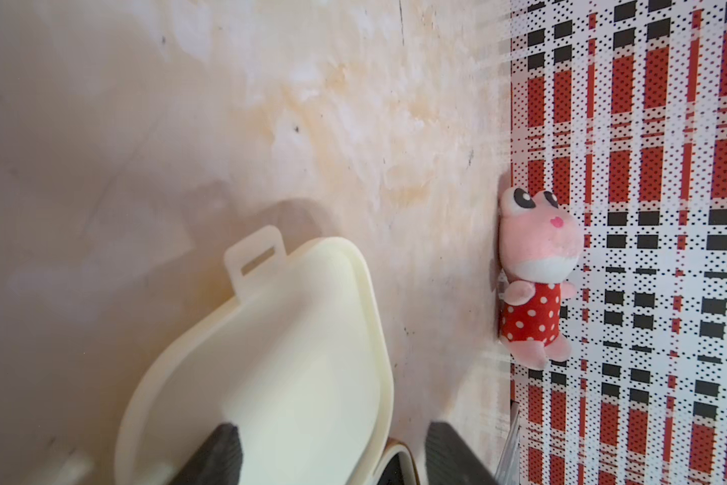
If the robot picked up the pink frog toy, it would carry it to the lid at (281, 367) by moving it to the left in the frame.
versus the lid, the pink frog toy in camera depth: farther
